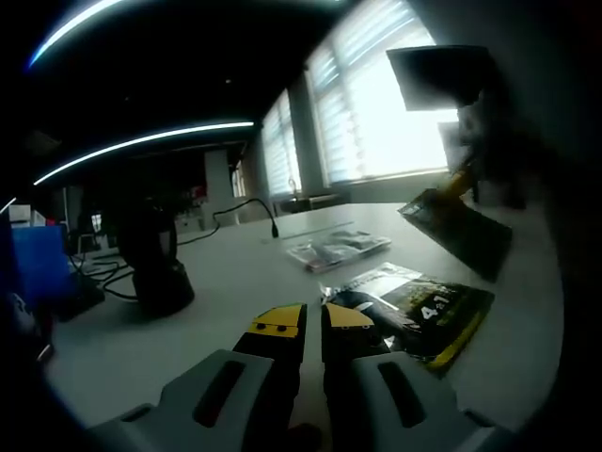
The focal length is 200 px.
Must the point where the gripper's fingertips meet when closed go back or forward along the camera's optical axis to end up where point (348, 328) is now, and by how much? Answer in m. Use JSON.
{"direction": "back", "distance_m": 0.041}

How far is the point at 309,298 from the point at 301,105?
282.3 centimetres

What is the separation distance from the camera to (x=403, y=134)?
135.0 centimetres

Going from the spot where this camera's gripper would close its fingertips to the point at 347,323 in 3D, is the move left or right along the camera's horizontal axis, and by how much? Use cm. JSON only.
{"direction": "right", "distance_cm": 2.2}

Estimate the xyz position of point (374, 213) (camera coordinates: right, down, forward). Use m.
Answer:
(0.247, -0.026, 0.698)

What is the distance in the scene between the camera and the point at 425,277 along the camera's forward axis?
0.642 ft

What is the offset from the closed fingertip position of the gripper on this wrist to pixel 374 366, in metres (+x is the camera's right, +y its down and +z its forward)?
(0.027, 0.002, -0.071)

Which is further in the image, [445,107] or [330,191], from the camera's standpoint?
[330,191]

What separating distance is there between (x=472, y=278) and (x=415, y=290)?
7.7 centimetres

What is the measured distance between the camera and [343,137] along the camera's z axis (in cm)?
199.1

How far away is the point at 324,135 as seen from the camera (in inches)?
89.46

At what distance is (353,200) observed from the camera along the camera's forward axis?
2069mm

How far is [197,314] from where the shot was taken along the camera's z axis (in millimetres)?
204

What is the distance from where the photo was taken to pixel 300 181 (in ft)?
9.769

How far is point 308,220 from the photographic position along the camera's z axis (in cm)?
78.0

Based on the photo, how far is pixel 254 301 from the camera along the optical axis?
0.750 ft

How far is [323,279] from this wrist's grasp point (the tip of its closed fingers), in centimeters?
14.9

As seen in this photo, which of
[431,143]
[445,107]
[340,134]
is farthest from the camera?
[340,134]

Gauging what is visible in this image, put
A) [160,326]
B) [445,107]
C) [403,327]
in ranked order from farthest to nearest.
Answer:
[445,107], [160,326], [403,327]

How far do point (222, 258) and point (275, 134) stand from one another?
141.86 inches

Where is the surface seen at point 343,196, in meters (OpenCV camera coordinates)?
(0.409, -0.269, 2.201)

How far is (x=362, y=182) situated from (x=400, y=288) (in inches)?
71.54

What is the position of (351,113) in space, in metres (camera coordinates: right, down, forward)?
(0.450, -1.094, 1.795)

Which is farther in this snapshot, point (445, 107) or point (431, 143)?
point (431, 143)

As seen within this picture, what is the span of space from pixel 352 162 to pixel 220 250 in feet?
5.783

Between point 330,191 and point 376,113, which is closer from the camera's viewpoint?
point 376,113

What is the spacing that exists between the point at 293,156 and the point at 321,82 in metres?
1.325
